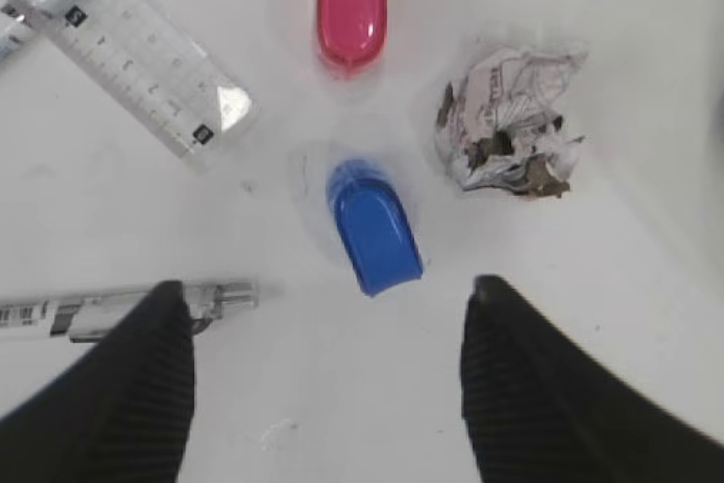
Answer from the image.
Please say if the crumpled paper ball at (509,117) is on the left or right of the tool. Right.
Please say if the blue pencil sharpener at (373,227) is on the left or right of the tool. Right.
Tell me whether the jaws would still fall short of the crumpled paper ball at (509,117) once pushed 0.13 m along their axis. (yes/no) No.
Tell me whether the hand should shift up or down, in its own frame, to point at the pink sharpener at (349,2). Up.
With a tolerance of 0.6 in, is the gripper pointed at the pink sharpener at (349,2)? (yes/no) No.
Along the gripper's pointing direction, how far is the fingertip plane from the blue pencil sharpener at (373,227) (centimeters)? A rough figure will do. 6 cm.
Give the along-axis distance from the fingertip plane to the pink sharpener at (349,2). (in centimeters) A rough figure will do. 8 cm.
